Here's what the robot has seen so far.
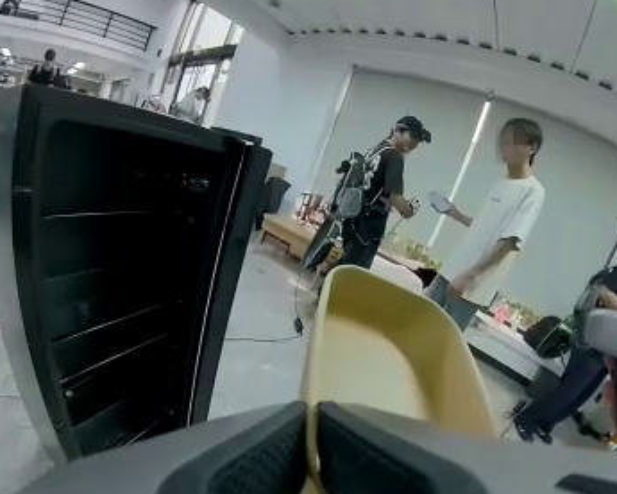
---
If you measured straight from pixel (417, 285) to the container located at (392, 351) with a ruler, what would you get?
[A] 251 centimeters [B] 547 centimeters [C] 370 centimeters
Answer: [A]
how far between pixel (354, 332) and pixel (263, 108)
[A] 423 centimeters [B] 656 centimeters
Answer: [A]
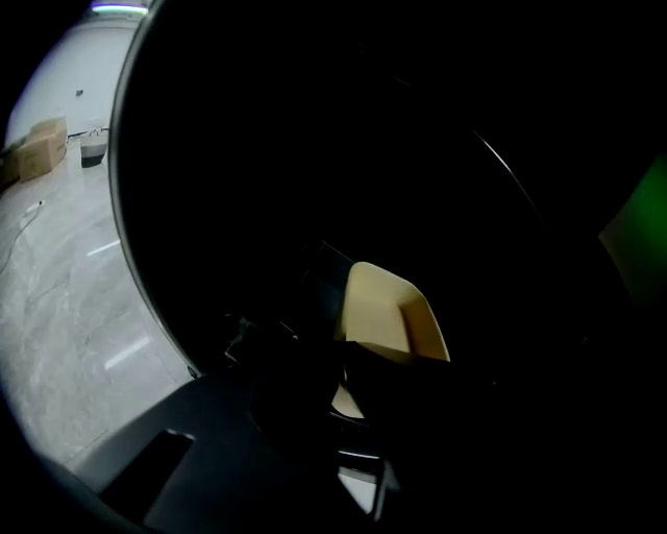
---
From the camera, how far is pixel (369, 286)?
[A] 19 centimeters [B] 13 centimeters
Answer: [A]
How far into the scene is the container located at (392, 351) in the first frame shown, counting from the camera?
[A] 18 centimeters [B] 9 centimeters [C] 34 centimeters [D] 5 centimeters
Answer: [A]
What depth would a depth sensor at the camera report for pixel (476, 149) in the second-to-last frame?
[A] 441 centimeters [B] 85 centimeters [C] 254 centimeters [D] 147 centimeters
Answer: [C]
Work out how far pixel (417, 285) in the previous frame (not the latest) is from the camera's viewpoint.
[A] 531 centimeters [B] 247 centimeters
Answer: [B]
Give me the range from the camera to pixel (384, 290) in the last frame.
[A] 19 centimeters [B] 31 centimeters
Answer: [A]
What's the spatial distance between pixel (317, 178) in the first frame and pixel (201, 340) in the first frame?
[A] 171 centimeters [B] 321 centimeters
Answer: [B]
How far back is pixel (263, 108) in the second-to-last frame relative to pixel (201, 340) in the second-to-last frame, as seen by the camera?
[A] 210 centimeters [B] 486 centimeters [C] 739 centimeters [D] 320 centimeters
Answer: [D]
